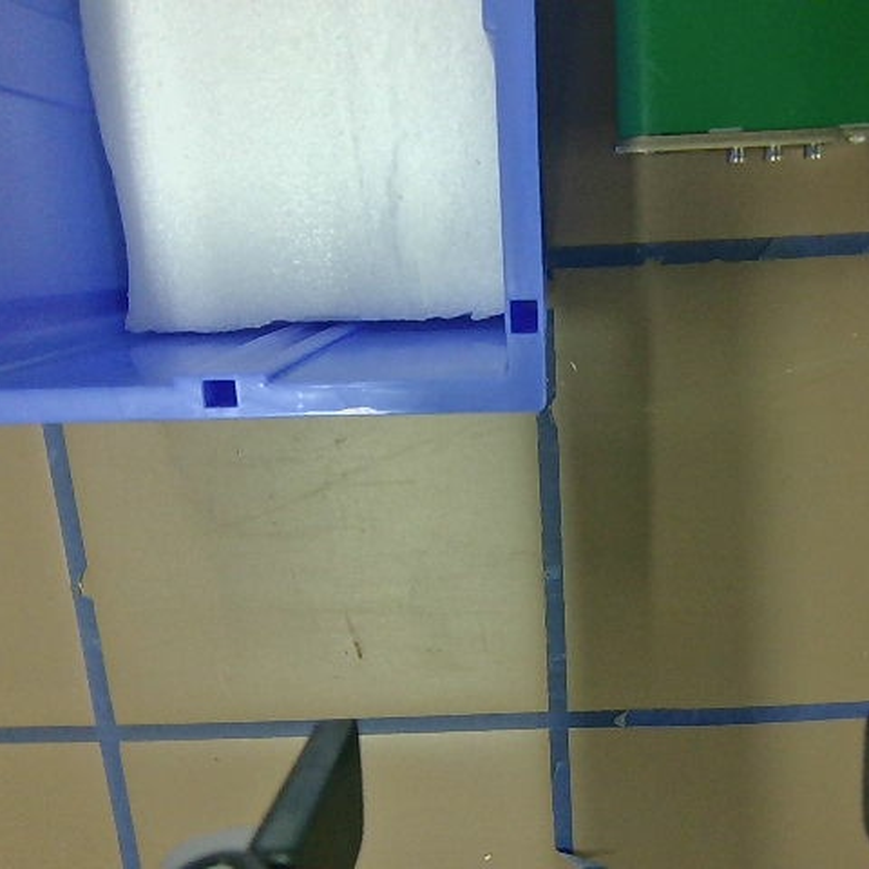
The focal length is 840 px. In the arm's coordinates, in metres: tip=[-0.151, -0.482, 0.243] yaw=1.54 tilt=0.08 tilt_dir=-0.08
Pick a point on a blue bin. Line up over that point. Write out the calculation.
Blue bin: at (47, 353)
Going straight down, the gripper lands at: (571, 454)
Error right in the image: about -0.196 m
Error up in the image: about 0.062 m
Image right, in the arm's axes = (cos(yaw), sin(yaw)) = (cos(1.54), sin(1.54)) = (0.031, 1.000)
Image up, in the arm's axes = (-sin(yaw), cos(yaw)) = (-1.000, 0.031)
Move = error right * image right + error up * image up = -0.196 * (0.031, 1.000) + 0.062 * (-1.000, 0.031) = (-0.068, -0.194) m
Goal = tip + move = (-0.151, -0.482) + (-0.068, -0.194) = (-0.219, -0.676) m
Distance to move = sqrt((-0.068)^2 + (-0.194)^2) = 0.206 m
Lined up to begin with (within 0.02 m)? 0.206 >= 0.02, so no
